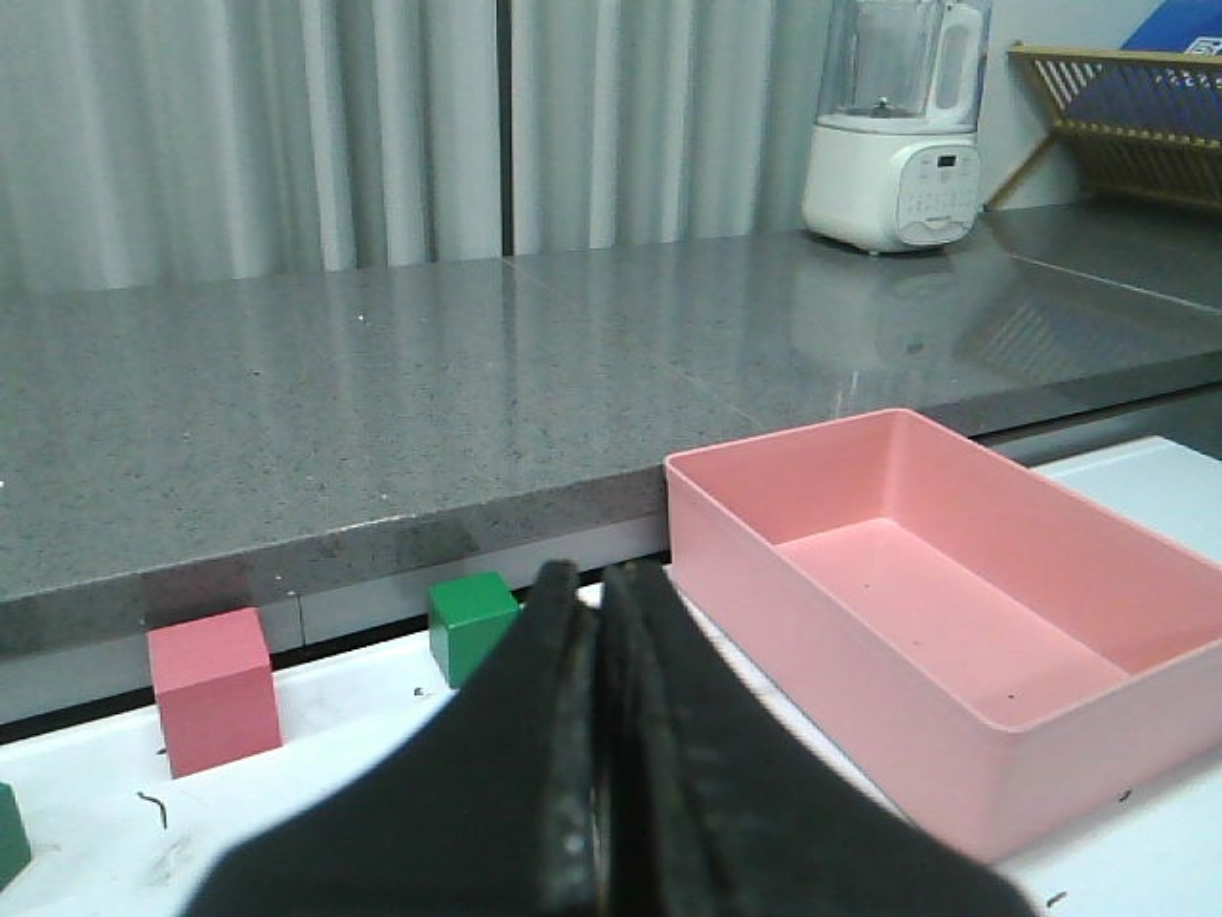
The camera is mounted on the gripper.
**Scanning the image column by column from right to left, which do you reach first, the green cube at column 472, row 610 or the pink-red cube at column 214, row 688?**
the green cube

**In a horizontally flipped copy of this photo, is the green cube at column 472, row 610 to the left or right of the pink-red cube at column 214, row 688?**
left

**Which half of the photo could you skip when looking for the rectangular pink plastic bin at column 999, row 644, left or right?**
left

